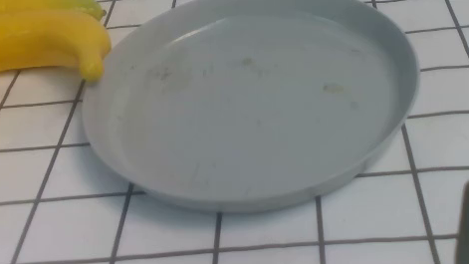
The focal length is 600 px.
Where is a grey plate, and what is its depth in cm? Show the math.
Pixel: (251, 97)
Endpoints: (84, 122), (418, 78)
Size in pixels = √((418 − 84)² + (122 − 78)²) = 337 px
Physical size ≈ 18.6 cm
Distance = focal length × physical size / size in pixels = 600 × 18.6 / 337 = 33.1 cm
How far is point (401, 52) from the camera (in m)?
0.356
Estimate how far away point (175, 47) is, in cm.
40.4
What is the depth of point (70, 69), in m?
0.407
